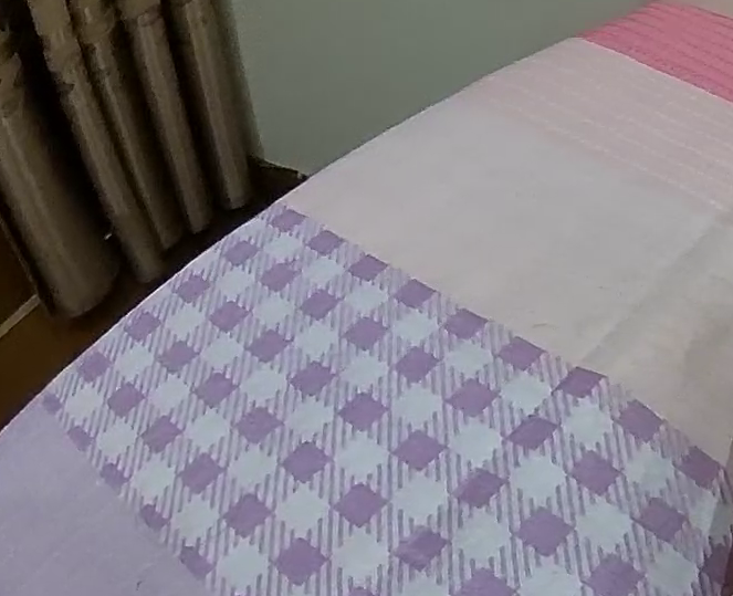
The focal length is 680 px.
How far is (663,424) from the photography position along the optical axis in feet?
0.686

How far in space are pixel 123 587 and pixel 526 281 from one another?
0.186m

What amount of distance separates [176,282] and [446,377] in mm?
131

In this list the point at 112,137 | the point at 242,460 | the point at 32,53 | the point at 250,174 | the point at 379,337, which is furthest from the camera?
the point at 250,174

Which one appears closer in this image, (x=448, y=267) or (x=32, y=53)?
(x=448, y=267)

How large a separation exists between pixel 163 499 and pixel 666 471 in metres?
0.168

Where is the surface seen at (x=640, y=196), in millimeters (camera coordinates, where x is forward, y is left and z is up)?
(300, -124, 52)

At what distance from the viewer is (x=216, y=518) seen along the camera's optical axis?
0.211 meters

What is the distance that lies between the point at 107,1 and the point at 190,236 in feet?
1.464

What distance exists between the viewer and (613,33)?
17.45 inches

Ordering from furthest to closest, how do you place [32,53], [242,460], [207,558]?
[32,53]
[242,460]
[207,558]

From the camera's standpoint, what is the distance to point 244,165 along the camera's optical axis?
114.8 centimetres

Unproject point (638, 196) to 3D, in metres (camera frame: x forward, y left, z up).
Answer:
(0.301, -0.123, 0.052)

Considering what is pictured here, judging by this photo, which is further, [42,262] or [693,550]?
[42,262]

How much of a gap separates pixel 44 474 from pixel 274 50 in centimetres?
84.6

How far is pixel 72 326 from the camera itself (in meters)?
1.097

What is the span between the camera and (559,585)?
0.576 feet

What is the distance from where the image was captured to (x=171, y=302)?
28.5 cm

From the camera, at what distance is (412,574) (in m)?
0.186

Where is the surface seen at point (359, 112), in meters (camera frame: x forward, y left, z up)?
(0.910, 0.018, 0.253)

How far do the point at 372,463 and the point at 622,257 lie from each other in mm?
138

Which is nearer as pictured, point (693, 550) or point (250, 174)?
point (693, 550)

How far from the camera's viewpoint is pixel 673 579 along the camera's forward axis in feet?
0.560
